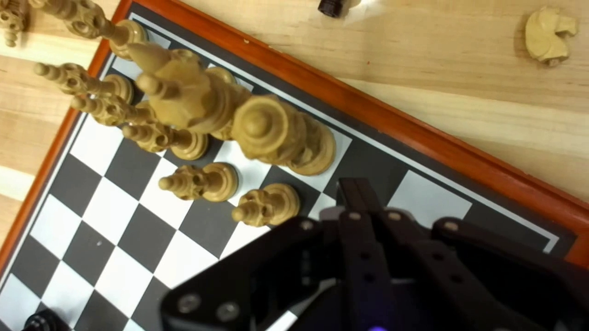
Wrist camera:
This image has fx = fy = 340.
* **the surface at (487, 154) depth from viewpoint:** 20.5 centimeters
* **direct distance the surface at (385, 89)–the surface at (222, 291):** 18.9 centimeters
* **the surface at (308, 79) depth from viewpoint:** 23.4 centimeters
* **more remote of the surface at (385, 89) and the surface at (222, 291):** the surface at (385, 89)
